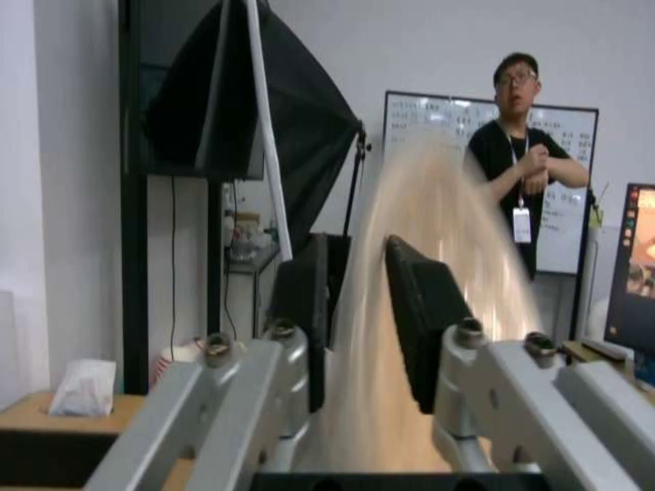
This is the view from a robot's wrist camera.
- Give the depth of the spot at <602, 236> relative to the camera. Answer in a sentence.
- It's roughly 8.2 feet from the lens.
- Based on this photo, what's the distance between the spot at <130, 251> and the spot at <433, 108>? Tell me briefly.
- About 7.3 feet.
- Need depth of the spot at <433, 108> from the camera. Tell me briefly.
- Maybe 8.0 feet.
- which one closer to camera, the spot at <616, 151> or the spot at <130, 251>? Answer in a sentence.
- The spot at <130, 251> is closer to the camera.
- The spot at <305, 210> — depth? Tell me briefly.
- Somewhere near 3.9 feet.
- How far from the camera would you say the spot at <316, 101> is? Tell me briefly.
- Close to 3.9 feet.
